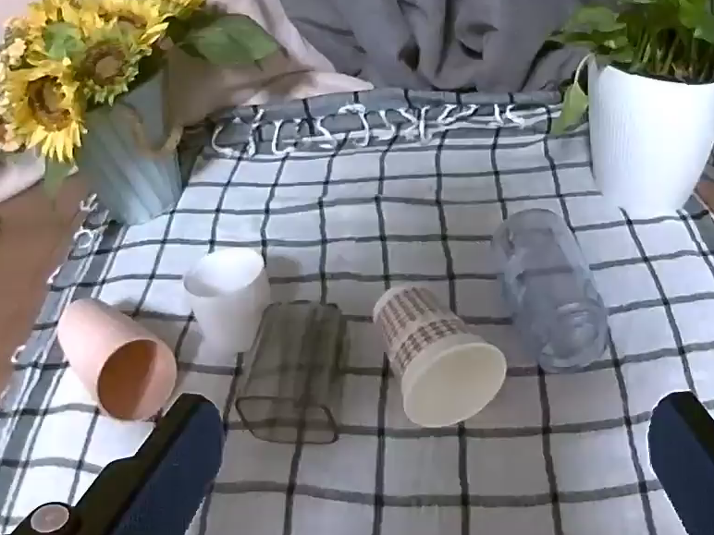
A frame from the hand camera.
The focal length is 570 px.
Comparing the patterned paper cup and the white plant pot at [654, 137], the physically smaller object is the patterned paper cup.
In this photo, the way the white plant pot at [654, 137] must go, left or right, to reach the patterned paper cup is left.
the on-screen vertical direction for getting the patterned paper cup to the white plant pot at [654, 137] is up
